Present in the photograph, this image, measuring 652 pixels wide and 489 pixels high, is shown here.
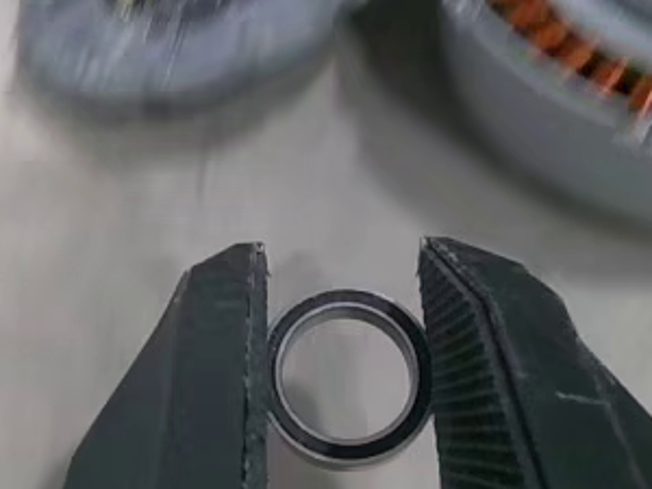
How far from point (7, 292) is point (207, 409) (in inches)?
3.49

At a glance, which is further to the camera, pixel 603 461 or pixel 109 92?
pixel 109 92

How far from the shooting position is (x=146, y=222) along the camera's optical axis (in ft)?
0.490

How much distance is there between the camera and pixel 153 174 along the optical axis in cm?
15.4

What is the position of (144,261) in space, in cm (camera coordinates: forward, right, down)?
(14.5, -3.1, 0.3)

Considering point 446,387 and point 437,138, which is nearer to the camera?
point 446,387

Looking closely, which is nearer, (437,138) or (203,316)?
(203,316)

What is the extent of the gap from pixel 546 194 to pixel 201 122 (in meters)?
0.063

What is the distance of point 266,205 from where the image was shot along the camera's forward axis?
14.9cm

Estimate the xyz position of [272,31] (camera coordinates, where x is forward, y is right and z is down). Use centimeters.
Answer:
(14.1, -0.9, -3.6)

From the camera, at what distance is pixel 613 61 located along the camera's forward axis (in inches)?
5.17

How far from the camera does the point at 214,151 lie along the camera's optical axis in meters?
0.155

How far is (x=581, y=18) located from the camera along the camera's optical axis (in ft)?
0.441

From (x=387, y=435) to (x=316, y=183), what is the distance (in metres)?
0.047

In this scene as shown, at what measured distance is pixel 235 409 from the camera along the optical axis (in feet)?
0.227

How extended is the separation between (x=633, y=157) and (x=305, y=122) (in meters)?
0.059

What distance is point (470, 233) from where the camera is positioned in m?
0.142

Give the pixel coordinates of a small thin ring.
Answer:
[346, 379]
